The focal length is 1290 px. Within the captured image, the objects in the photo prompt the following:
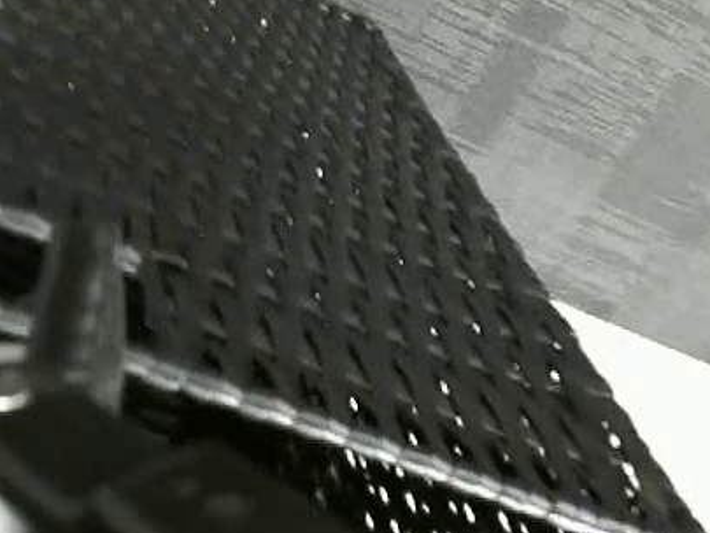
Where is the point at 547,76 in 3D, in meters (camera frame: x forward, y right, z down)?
(1.616, 0.237, -0.239)

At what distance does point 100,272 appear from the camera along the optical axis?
142mm

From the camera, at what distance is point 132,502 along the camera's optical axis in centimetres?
9.4

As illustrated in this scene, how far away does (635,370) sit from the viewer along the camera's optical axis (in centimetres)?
190.9

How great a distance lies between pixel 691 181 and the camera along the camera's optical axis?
173.9 centimetres

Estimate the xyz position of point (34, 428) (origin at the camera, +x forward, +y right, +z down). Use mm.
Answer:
(111, -28, 14)

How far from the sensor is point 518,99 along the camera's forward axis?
5.336ft

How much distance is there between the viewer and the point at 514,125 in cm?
164.8

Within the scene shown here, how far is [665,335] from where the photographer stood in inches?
74.02

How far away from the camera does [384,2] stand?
4.996 feet

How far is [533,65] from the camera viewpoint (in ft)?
5.261
